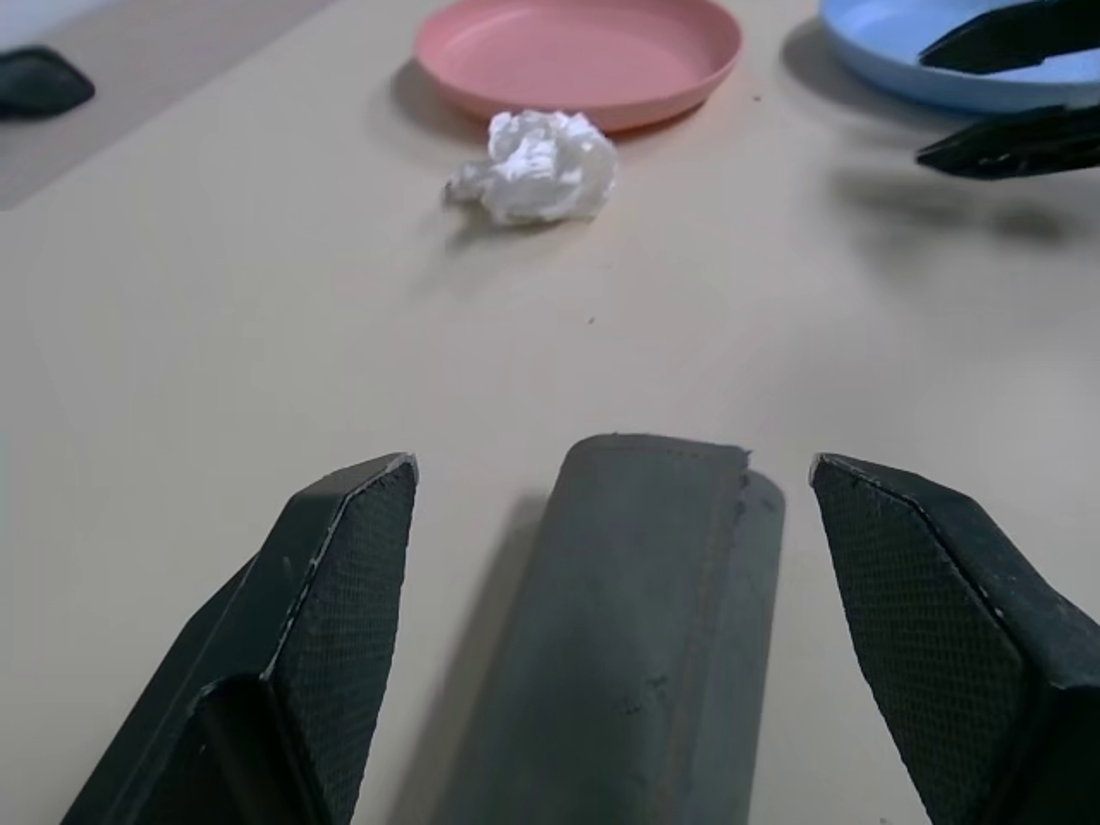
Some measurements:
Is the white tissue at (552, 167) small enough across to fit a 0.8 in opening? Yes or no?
No
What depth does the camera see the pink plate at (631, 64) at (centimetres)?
It's roughly 40.1 cm from the lens.
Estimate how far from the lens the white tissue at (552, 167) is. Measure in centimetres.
I'd estimate 27.5 cm.
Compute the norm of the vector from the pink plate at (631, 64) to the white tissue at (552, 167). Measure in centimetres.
Approximately 17.4 cm.
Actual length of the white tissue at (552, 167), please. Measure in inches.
Best guess, 2.8 in.
